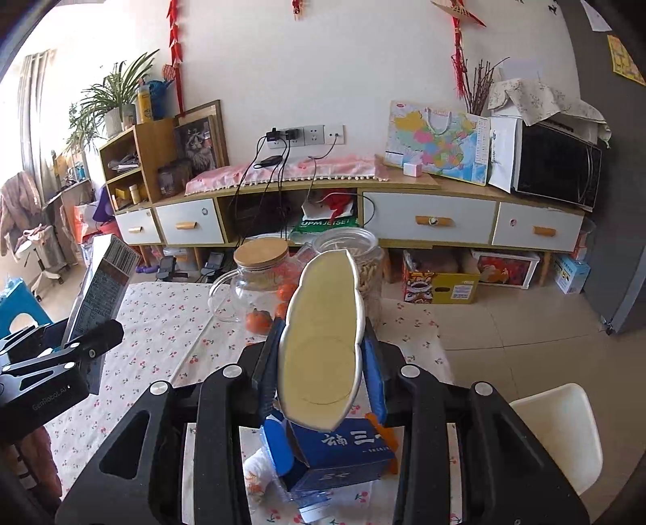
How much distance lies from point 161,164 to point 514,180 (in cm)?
147.1

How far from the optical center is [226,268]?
1019mm

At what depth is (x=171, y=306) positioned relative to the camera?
0.449 metres

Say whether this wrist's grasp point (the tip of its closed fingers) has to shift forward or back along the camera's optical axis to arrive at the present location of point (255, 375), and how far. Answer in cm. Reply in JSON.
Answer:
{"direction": "back", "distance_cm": 5.3}

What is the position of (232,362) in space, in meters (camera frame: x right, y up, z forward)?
(-0.138, -0.149, 0.340)

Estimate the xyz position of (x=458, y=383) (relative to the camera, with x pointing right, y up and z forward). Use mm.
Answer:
(378, -334, 562)

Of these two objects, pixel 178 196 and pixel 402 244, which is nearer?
pixel 402 244

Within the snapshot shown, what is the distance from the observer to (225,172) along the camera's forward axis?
3.042ft

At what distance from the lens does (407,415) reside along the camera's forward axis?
2.43 inches

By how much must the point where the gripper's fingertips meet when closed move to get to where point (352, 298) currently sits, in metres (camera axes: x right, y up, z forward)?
(0.013, 0.020, -0.010)

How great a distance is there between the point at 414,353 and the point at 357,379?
0.910 ft

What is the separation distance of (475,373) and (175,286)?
0.837m

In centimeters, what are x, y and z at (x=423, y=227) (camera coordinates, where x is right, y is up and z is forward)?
(34.0, 12.4, 79.1)

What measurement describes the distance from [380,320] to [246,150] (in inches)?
39.91

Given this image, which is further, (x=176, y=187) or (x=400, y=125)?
(x=176, y=187)

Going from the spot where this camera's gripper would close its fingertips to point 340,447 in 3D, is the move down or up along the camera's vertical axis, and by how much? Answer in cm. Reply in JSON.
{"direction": "down", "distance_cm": 11.6}

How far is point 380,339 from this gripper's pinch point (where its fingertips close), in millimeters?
253

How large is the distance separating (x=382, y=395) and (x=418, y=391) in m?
0.011

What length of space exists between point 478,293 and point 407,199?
490 mm

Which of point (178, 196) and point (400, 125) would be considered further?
point (178, 196)

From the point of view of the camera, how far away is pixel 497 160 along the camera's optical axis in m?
0.668

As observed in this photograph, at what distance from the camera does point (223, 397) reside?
0.061 metres

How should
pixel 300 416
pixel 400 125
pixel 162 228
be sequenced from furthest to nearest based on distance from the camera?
pixel 162 228 → pixel 400 125 → pixel 300 416

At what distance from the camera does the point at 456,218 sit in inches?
29.39

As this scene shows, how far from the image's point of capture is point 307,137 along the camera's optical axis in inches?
38.24

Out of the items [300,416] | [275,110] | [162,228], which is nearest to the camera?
[300,416]

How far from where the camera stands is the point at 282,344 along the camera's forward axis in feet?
0.335
